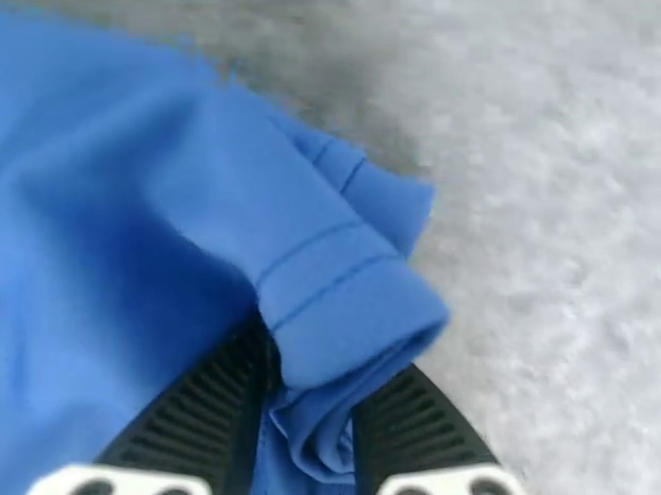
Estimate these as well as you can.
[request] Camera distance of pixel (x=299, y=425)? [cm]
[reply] about 10.3 centimetres
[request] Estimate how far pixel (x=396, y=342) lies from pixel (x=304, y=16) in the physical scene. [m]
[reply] about 0.074 metres
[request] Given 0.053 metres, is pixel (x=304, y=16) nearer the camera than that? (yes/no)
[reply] no
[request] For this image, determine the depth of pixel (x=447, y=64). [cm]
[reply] about 10.8 centimetres
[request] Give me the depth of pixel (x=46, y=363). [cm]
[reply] about 11.4 centimetres
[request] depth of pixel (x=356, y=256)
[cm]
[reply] about 8.8 centimetres
